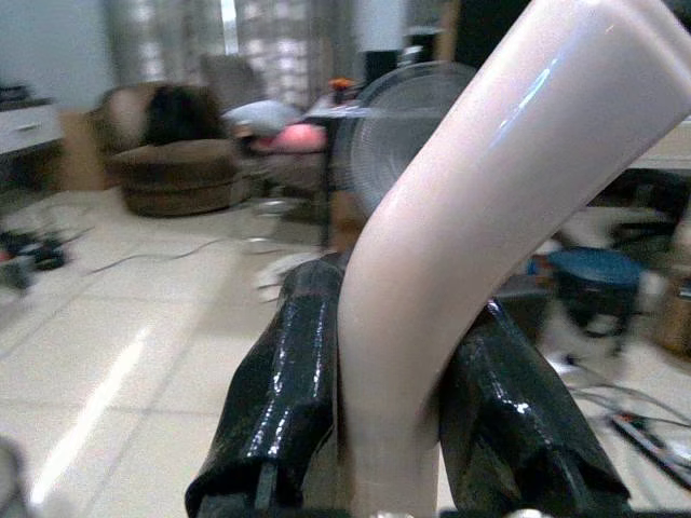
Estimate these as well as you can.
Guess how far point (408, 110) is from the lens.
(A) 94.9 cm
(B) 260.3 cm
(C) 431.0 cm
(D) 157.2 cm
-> (A)
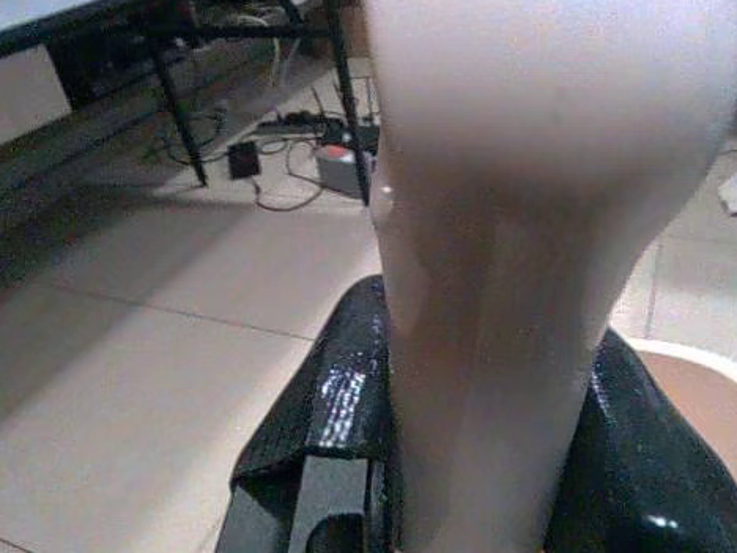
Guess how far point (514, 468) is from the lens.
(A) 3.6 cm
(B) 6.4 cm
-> (B)
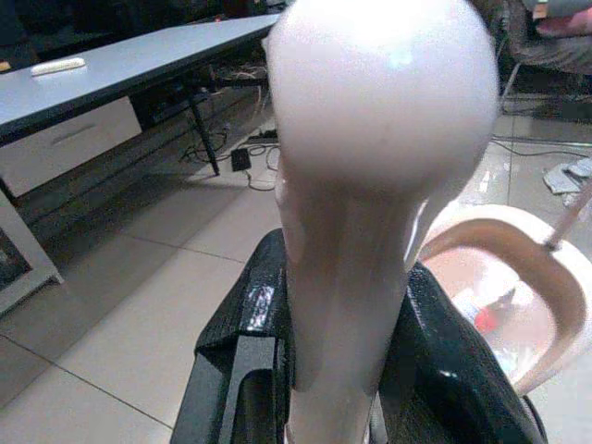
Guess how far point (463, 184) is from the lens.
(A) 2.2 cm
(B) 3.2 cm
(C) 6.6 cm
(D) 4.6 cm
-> (C)
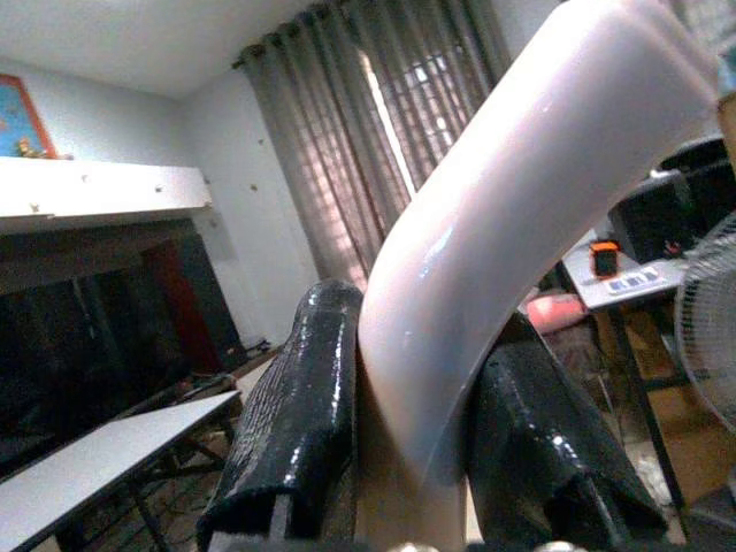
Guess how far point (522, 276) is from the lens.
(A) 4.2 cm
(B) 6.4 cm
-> (B)
